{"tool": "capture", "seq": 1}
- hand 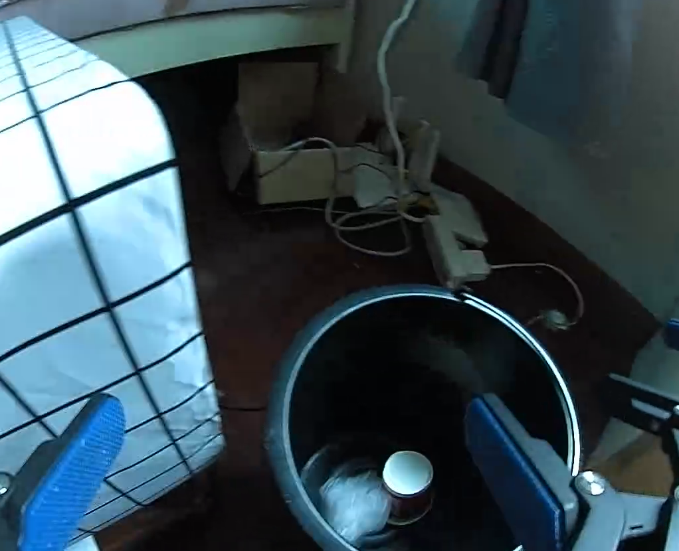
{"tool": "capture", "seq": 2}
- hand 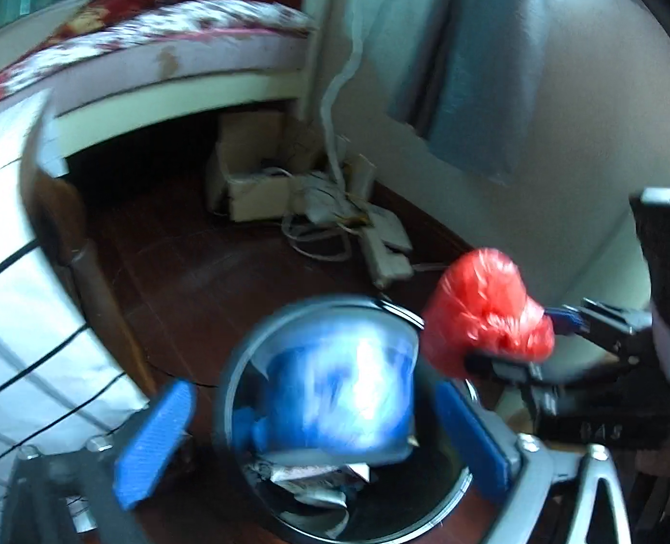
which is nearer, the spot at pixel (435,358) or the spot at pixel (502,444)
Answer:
The spot at pixel (502,444).
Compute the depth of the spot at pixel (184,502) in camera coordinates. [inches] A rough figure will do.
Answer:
11 inches.
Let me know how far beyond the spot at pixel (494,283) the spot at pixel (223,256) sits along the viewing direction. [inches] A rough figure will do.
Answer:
19 inches.
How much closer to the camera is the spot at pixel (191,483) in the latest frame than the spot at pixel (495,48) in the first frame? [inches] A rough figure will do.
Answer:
9 inches.
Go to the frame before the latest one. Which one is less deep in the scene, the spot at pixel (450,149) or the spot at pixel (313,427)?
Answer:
The spot at pixel (313,427).
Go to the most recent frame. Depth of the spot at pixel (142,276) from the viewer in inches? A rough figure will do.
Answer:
21 inches.
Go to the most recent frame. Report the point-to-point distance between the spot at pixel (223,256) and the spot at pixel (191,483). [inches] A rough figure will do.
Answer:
18 inches.
